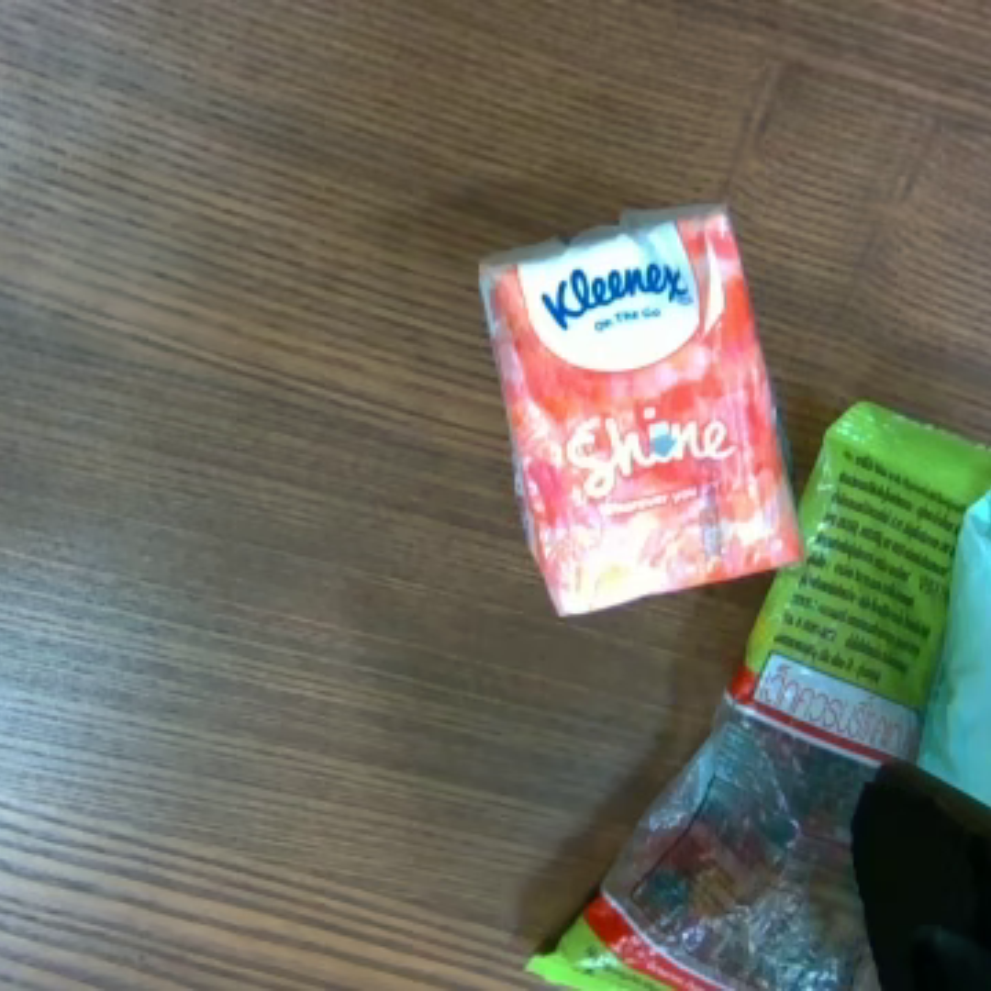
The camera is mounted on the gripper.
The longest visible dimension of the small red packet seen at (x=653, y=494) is 74 mm.
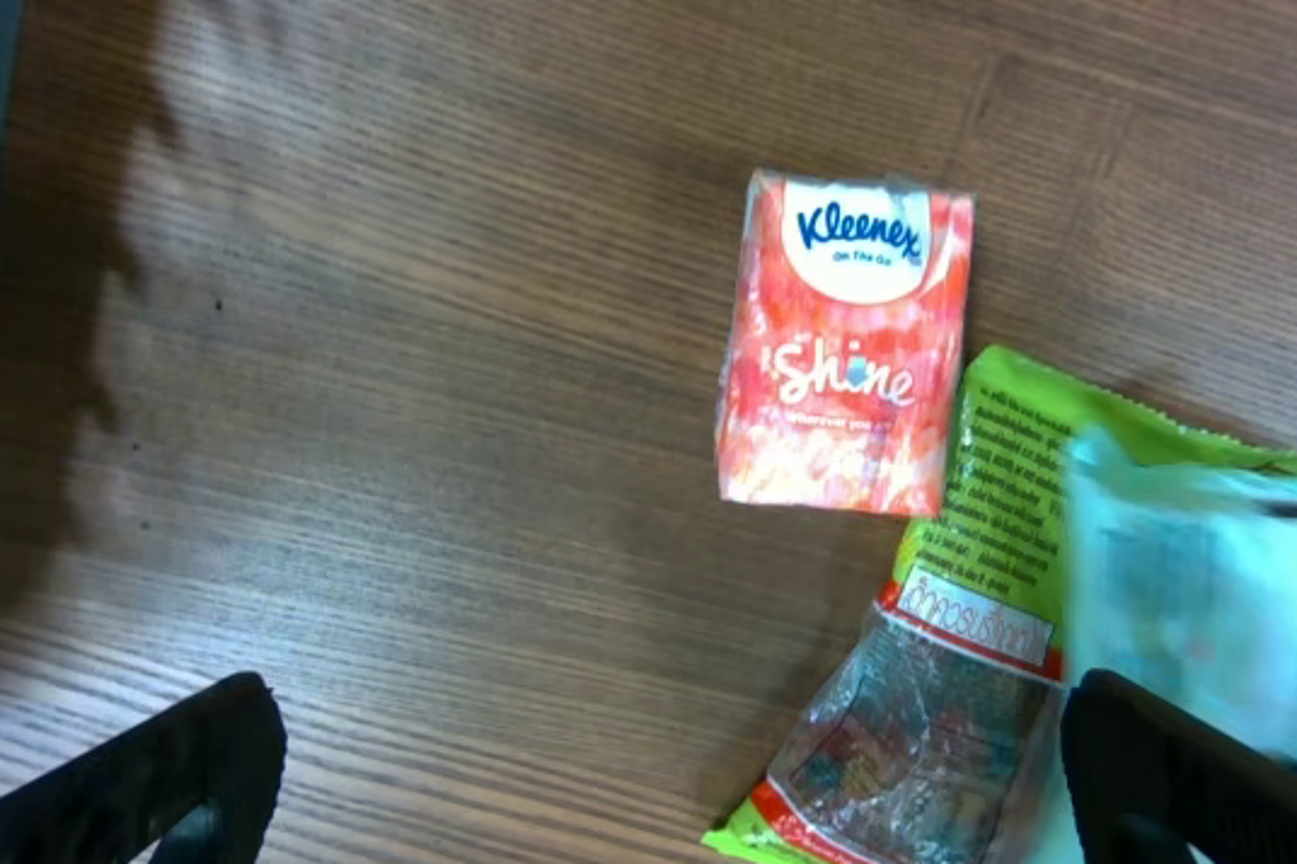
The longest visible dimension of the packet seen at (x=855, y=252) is 73 mm.
